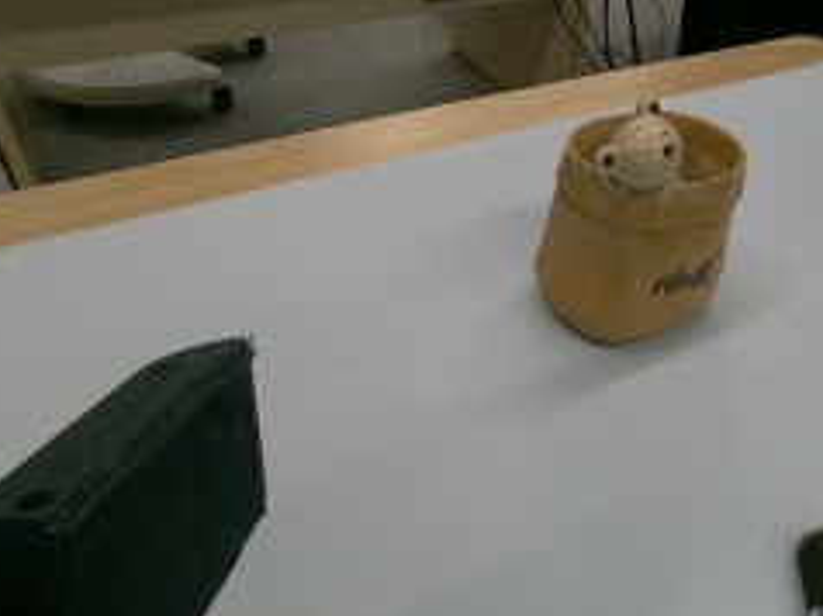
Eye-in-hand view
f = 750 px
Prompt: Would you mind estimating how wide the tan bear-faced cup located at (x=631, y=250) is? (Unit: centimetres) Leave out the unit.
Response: 7.4

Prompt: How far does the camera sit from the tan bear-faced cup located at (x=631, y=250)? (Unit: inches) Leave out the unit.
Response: 11.8

